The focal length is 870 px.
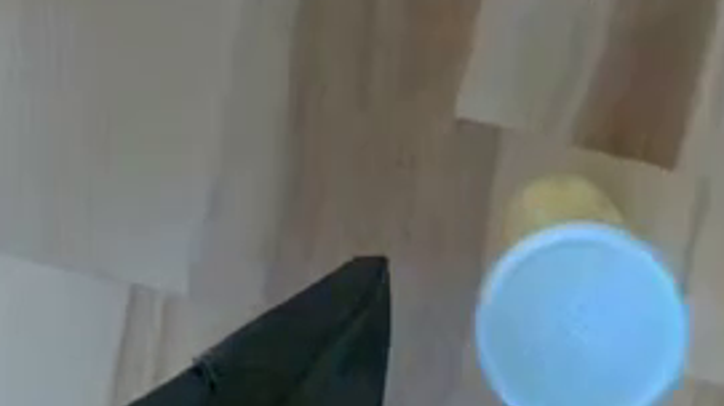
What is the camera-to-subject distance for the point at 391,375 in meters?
0.18

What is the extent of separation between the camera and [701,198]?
0.533ft

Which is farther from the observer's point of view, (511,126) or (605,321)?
(511,126)

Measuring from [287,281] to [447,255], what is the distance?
33mm

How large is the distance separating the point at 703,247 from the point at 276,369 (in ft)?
0.38

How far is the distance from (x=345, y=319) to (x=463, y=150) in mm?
88

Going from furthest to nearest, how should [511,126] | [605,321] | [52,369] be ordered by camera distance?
[52,369] → [511,126] → [605,321]

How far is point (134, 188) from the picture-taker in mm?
183

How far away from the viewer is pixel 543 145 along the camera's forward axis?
0.545ft

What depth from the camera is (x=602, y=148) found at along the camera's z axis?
164 mm

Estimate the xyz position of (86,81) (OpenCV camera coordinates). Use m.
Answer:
(-0.053, -0.024, 0.180)

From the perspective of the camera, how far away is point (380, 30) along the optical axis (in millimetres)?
168

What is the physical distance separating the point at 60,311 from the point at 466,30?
3.97 inches

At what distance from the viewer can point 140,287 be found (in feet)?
0.61

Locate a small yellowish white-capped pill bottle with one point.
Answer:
[578, 321]

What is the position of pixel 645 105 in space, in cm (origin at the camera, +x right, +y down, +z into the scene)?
(5.5, -1.9, 16.1)

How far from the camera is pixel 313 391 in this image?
0.08 m

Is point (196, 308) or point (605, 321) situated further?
point (196, 308)
